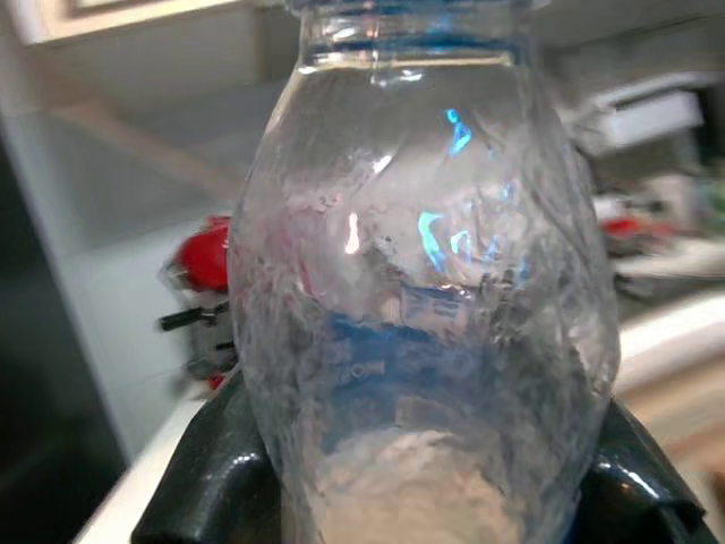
Can you tell how far the spot at column 142, row 120 is from the camera?
1: 88.6 cm
2: 46.2 cm
1: 88.6 cm

Find the real distance, not the image one, between the spot at column 62, row 125 and the spot at column 603, row 143.
1: 215.5 cm
2: 106.3 cm
3: 151.4 cm
2: 106.3 cm

In this photo, does the spot at column 53, row 244 lie less than 210 cm from the point the shot was taken from?
1: Yes
2: No
1: Yes

Tell me how far into the scene the spot at column 603, row 143 sits, measured from the camera.
1: 169.3 cm
2: 94.3 cm
3: 303.9 cm
2: 94.3 cm

